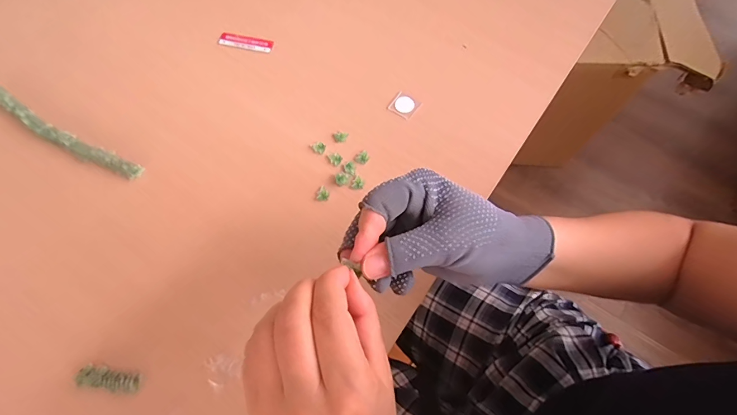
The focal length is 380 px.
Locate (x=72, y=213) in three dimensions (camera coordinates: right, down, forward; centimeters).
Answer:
(-31.2, 0.7, 41.1)

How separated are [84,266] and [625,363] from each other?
1.942ft

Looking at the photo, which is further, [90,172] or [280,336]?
[90,172]

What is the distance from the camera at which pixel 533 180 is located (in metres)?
1.192

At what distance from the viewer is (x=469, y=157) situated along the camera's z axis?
0.438 meters

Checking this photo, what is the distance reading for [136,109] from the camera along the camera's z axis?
0.465 meters

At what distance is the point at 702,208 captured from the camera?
3.672ft

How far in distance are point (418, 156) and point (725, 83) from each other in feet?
4.712

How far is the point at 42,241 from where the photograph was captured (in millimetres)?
397

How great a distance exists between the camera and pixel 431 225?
244 millimetres

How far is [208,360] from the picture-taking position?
353 millimetres

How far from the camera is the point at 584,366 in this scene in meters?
0.416

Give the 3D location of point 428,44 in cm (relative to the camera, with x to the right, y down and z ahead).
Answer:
(7.8, -21.1, 49.6)

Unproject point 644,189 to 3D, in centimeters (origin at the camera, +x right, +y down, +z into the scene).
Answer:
(83.7, -5.6, 115.2)

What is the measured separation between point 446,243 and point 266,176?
0.255m

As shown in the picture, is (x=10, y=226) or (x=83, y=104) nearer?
(x=10, y=226)

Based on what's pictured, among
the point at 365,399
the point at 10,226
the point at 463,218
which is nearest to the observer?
the point at 365,399

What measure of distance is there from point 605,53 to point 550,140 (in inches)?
16.51

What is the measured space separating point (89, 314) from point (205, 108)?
249 millimetres

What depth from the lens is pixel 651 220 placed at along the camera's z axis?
0.331 meters

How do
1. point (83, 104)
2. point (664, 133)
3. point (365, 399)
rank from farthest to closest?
point (664, 133)
point (83, 104)
point (365, 399)

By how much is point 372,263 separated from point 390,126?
9.85 inches

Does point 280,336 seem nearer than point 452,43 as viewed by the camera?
Yes
